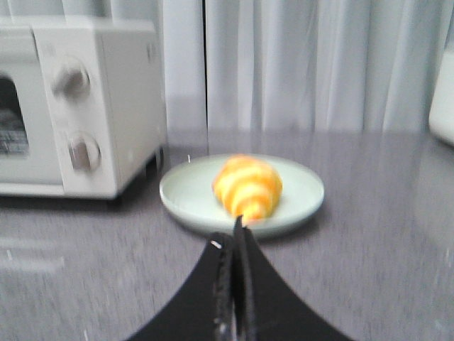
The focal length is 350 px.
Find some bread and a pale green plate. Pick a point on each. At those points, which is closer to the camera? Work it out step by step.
Bread: pixel (246, 185), depth ≈ 38.5 cm
Pale green plate: pixel (188, 197), depth ≈ 43.6 cm
Comparison: 38.5 < 43.6
Closer to the camera: bread
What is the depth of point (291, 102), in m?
0.735
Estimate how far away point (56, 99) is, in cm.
36.5
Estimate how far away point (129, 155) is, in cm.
42.1
